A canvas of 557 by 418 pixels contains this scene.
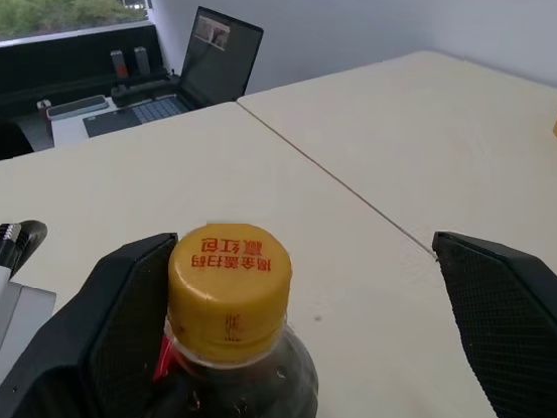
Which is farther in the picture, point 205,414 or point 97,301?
point 205,414

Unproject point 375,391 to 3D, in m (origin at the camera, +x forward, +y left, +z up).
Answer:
(0.222, -0.054, -0.102)

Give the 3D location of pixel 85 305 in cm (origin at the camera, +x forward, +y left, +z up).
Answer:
(6.4, 3.2, -1.6)

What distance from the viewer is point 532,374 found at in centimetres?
6.7

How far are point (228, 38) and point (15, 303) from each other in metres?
0.883

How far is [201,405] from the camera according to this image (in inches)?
3.70

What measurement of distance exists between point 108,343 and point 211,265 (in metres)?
0.031

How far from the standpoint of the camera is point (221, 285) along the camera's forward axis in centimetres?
8.2

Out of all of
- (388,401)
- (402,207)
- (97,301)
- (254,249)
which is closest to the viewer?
(97,301)

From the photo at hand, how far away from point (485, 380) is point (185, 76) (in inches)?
38.69

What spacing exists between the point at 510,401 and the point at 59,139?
0.946 m

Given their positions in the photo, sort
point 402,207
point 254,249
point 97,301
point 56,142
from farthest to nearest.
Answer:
1. point 56,142
2. point 402,207
3. point 254,249
4. point 97,301

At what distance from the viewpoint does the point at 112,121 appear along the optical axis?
890 millimetres

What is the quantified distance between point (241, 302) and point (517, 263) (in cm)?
5.3

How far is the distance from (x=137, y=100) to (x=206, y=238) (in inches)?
37.57

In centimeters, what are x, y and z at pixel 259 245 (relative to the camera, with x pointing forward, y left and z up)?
(9.4, 0.4, -0.9)

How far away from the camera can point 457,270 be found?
0.303 ft

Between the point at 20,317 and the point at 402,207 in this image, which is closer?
the point at 20,317

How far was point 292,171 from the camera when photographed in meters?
0.422

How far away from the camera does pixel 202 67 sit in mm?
928

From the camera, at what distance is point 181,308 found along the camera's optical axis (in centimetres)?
8.5

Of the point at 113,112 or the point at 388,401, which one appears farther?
the point at 113,112

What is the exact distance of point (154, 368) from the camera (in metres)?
0.079
